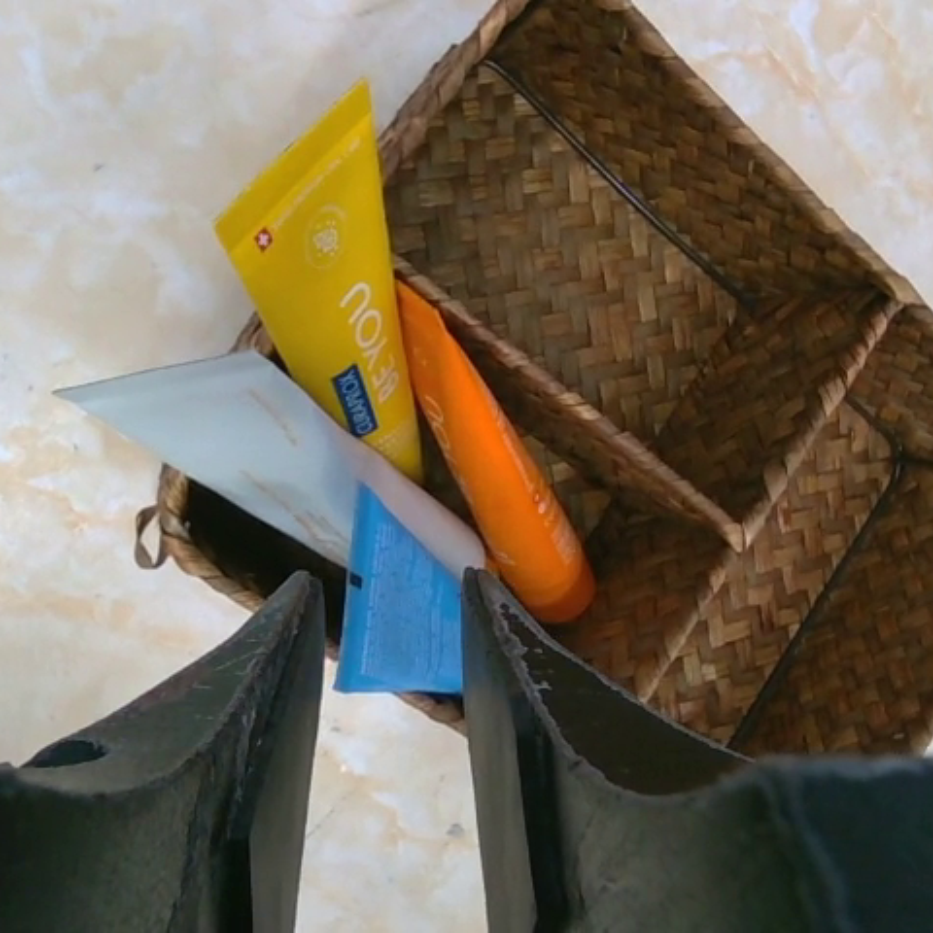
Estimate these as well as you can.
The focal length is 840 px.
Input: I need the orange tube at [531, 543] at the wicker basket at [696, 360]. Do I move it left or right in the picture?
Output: right
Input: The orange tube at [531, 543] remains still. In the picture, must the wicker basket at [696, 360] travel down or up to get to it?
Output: down
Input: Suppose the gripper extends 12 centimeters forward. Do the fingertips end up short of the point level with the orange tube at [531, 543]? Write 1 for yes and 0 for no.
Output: 0
